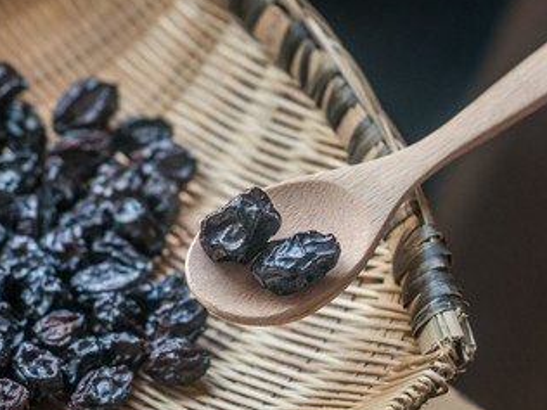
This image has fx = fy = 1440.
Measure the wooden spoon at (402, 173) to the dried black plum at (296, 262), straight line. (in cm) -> Best guess: 4.5 centimeters.
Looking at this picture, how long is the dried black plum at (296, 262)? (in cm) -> Maybe 2.4 centimeters.
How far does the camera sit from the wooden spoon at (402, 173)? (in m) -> Roughly 0.403 meters.
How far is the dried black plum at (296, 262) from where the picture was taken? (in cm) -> That's 37.8 centimeters.
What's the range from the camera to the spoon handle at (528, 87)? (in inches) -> Around 16.6 inches.
